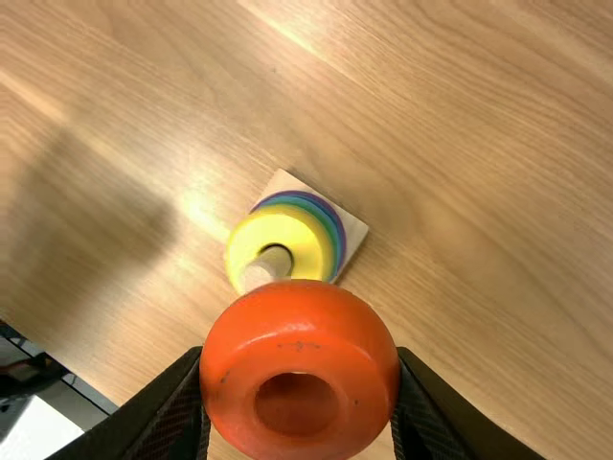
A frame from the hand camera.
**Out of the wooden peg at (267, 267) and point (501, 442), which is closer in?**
point (501, 442)

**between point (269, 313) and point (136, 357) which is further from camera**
point (136, 357)

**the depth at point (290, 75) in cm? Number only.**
29.8

